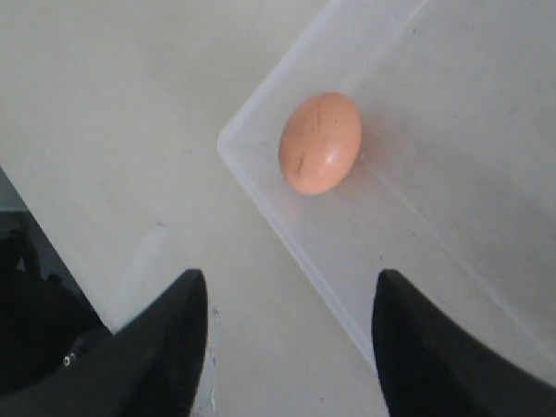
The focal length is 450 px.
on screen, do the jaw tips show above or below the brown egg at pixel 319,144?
below
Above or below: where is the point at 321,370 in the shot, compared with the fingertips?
below
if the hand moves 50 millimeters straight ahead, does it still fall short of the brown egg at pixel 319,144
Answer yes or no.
yes
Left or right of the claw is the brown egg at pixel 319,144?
right
